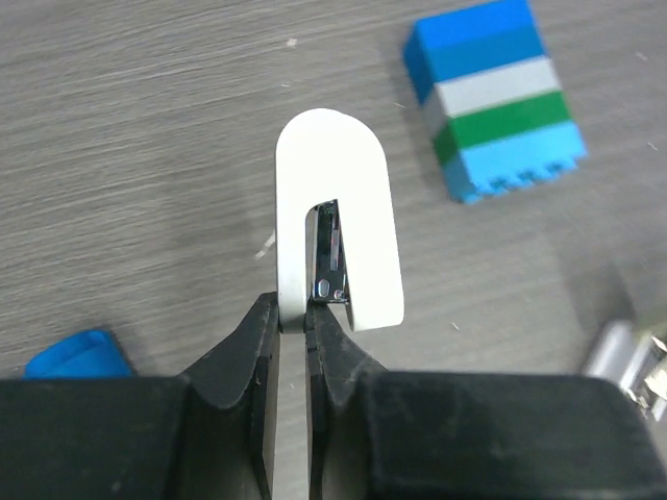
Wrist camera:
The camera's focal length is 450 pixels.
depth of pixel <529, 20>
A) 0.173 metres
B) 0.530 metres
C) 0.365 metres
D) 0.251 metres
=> D
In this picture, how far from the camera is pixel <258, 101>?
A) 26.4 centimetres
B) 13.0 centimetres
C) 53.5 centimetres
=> A
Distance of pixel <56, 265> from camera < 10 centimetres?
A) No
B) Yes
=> A
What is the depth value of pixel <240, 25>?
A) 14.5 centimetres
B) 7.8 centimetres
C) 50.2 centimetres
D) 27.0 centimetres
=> D
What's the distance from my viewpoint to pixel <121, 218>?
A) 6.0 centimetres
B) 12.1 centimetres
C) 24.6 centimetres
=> C
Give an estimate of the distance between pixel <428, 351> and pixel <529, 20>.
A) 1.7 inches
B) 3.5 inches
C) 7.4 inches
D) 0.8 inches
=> C
